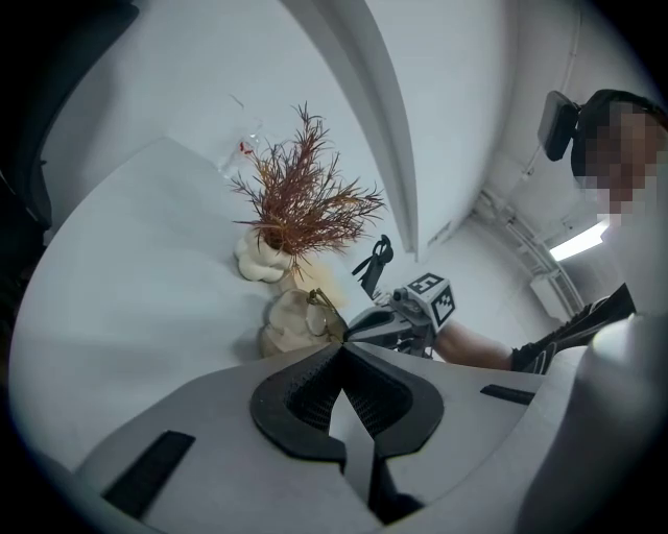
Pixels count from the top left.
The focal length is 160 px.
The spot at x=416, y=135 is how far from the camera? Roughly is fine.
It's about 62 cm away.

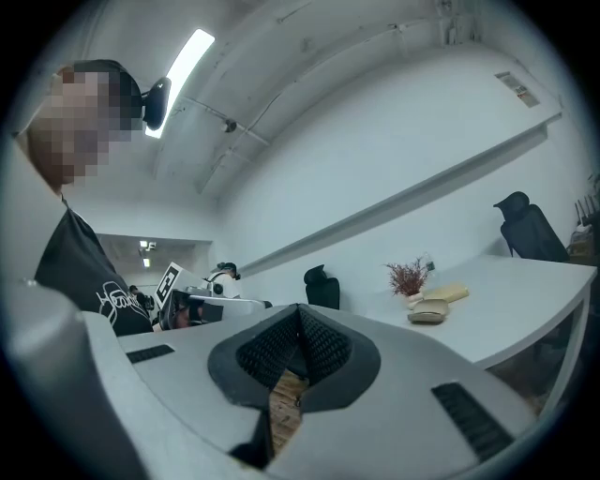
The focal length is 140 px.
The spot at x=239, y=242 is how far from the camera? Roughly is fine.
It's about 213 cm away.

